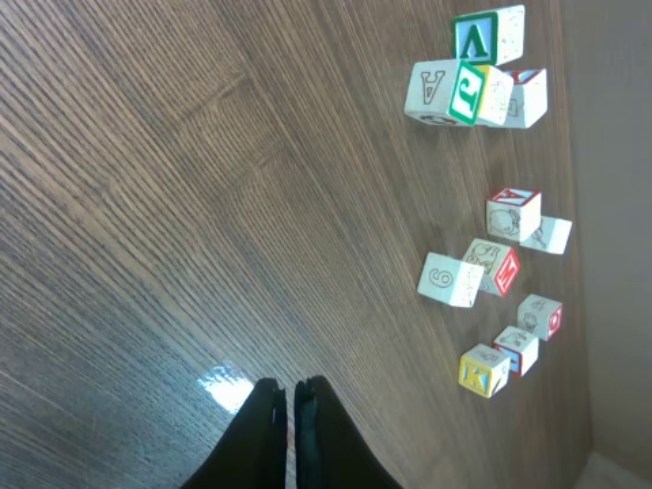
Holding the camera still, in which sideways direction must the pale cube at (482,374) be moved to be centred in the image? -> Left.
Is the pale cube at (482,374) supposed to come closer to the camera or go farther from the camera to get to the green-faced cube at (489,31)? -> Closer.
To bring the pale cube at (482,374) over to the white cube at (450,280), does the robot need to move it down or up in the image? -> Up.
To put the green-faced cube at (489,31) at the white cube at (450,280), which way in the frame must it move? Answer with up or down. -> Down.
